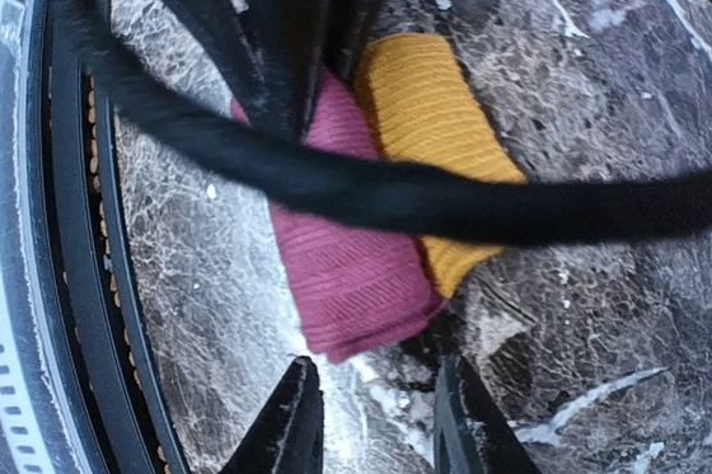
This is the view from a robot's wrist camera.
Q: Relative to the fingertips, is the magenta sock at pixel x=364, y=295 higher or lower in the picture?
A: The magenta sock at pixel x=364, y=295 is higher in the picture.
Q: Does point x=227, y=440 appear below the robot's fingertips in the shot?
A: Yes.
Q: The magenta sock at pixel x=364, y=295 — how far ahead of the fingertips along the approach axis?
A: About 1.0 inches, forward only.
